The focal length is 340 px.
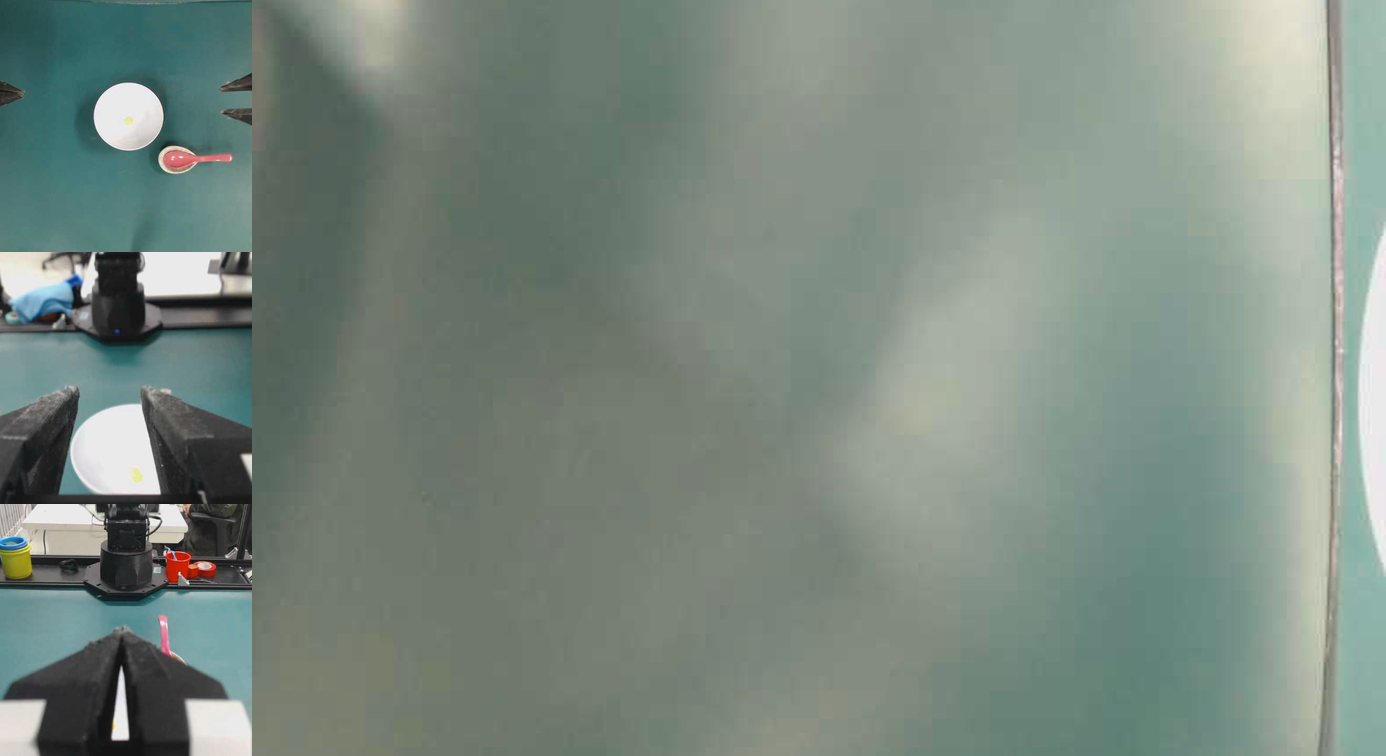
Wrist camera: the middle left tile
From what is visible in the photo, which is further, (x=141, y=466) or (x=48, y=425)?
(x=141, y=466)

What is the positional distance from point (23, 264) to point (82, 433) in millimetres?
3489

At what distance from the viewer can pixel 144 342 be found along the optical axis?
72.4 cm

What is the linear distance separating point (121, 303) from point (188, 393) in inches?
9.40

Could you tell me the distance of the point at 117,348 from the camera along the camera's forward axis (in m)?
0.70

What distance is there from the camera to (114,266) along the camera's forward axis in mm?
661

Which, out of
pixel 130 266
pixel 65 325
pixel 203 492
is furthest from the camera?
pixel 65 325

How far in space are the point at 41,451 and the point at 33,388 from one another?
0.51 m

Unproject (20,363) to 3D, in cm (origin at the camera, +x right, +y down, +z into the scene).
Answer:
(-20.6, -2.9, 66.0)

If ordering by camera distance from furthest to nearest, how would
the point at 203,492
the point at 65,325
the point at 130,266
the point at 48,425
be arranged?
the point at 65,325 > the point at 130,266 > the point at 48,425 > the point at 203,492

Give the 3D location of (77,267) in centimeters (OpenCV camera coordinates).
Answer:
(-45.7, -103.0, 318.3)

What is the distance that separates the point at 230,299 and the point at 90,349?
41.9cm

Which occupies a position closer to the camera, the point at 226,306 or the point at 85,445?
the point at 85,445

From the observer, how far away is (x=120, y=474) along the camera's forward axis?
42.2 centimetres

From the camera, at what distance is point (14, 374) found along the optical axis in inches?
24.68

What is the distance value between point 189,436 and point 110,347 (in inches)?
24.52

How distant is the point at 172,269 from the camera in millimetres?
1165

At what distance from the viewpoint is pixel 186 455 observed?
3.65 inches

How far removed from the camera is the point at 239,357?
667 mm

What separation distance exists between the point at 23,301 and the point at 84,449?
48.2 cm

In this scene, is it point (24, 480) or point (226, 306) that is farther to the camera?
point (226, 306)

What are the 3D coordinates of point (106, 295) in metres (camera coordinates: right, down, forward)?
(-0.039, -0.164, 0.684)

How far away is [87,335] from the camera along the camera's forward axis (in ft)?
2.46
